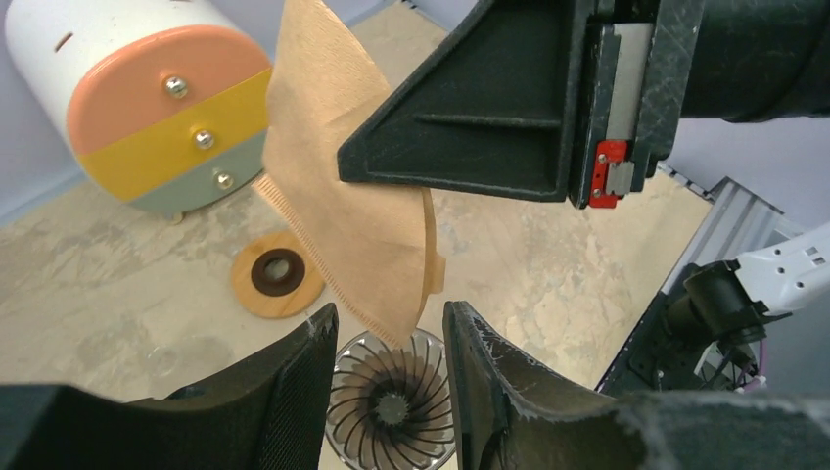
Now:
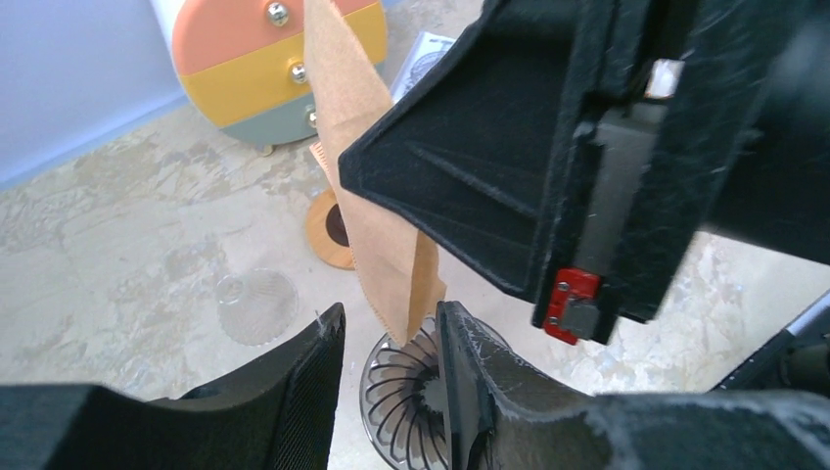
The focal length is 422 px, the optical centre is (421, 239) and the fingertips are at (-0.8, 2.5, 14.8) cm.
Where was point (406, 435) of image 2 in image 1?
[370, 449]
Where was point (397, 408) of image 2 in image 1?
[357, 427]
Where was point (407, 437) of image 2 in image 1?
[372, 450]
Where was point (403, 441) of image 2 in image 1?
[369, 454]
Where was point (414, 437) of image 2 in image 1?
[379, 450]
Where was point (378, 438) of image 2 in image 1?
[345, 453]
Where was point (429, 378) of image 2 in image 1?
[380, 395]
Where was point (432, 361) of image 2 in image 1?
[381, 378]
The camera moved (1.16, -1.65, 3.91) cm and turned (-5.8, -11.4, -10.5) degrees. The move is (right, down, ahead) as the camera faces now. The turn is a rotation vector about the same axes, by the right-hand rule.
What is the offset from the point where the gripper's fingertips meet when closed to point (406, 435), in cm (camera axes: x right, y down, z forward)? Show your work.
In image 1: (370, 449)
Lens distortion: small
With the camera's turn undone = (370, 449) rotated by (5.8, 11.4, 10.5) degrees = (423, 392)
Parallax in y = 392 - 435 = -43 px
Pixels from centre = 392 - 239 = 153 px
Depth = (focal length * move down - pixels from centre * move ahead) / parallax = (422 * (-1.65) - 153 * 3.91) / (-43) = (-696.3 - 598.23) / (-43) = -1294.53 / (-43) = 30.1 cm
Right of the camera = (x - centre x) * depth / focal length = (406 - 421) * 30.1 / 422 = -1.1 cm
Down from the camera = (y - centre y) * depth / focal length = (435 - 239) * 30.1 / 422 = 14.0 cm
From the fingertips = (right, down, depth) - fingertips = (-1.1, 14.0, 30.1) - (-0.8, 2.5, 14.8) = (-0.3, 11.5, 15.3) cm
Between the fingers? no
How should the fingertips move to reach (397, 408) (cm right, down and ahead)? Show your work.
In image 1: (357, 427)
Lens distortion: small
With the camera's turn undone = (357, 427) rotated by (5.8, 11.4, 10.5) degrees = (414, 369)
Parallax in y = 369 - 408 = -39 px
Pixels from centre = 369 - 239 = 130 px
Depth = (focal length * move down - pixels from centre * move ahead) / parallax = (422 * (-1.65) - 130 * 3.91) / (-39) = (-696.3 - 508.3) / (-39) = -1204.6 / (-39) = 30.9 cm
Right of the camera = (x - centre x) * depth / focal length = (397 - 421) * 30.9 / 422 = -1.8 cm
Down from the camera = (y - centre y) * depth / focal length = (408 - 239) * 30.9 / 422 = 12.4 cm
From the fingertips = (right, down, depth) - fingertips = (-1.8, 12.4, 30.9) - (-0.8, 2.5, 14.8) = (-1.0, 9.9, 16.1) cm
Between the fingers? no
